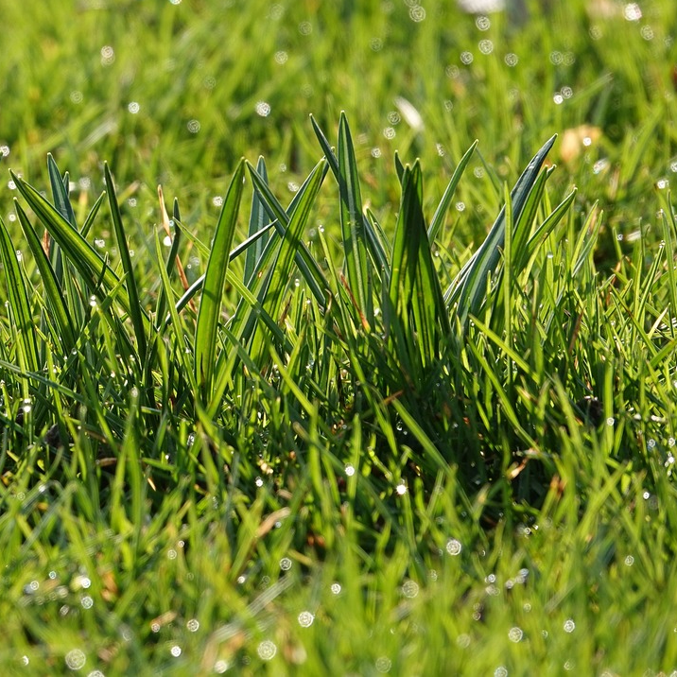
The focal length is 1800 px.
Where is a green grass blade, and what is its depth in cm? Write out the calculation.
Pixel: (215, 288)
Edge pixels: (199, 407), (243, 160)
Apparent span = sqrt((243 - 199)**2 + (407 - 160)**2) = 251 px
Actual span ~ 7.4 cm
Depth = focal length * actual span / apparent span = 1800 * 7.4 / 251 = 53.1 cm
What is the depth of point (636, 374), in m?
0.546
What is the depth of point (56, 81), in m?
0.764
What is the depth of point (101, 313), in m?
0.544
